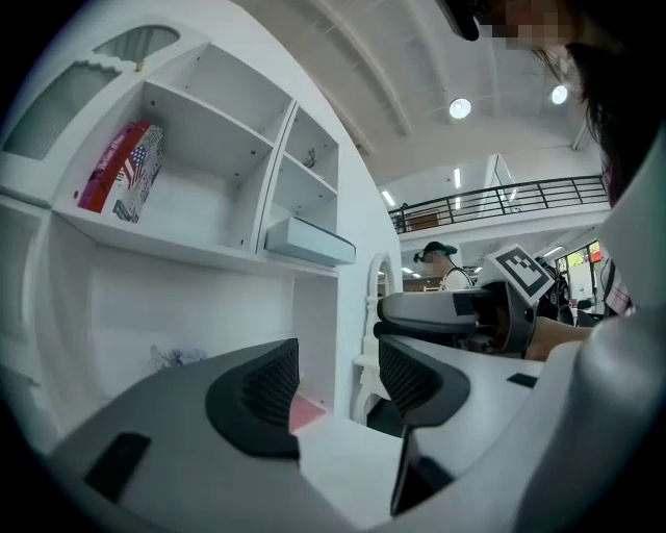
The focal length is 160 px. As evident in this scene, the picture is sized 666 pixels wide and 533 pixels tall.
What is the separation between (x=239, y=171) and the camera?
434 mm

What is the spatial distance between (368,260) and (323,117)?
51.02 inches

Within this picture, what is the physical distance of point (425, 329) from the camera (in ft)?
0.35

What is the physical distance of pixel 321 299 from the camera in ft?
1.85

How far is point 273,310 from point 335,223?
41.5cm

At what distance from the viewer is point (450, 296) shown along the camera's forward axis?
0.11 meters

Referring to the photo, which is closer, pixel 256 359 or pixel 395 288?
pixel 256 359

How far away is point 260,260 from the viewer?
0.32 metres

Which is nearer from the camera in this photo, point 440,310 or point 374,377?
point 440,310

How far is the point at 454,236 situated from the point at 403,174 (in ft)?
8.69

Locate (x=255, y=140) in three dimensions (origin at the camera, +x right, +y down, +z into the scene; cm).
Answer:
(-21.8, -33.3, 33.1)

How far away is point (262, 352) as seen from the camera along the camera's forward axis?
6.9 cm

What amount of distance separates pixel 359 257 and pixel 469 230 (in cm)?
363.6

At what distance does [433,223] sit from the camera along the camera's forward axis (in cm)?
394.7

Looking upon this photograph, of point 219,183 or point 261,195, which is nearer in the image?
point 261,195

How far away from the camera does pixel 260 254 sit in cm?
32.3

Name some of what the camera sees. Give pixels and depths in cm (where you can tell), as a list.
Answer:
- flat pale-blue box (309, 240): 33.4 cm
- shelf (187, 245)
- red box (125, 170)

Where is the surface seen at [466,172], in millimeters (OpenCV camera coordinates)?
(4421, -3098, 3975)
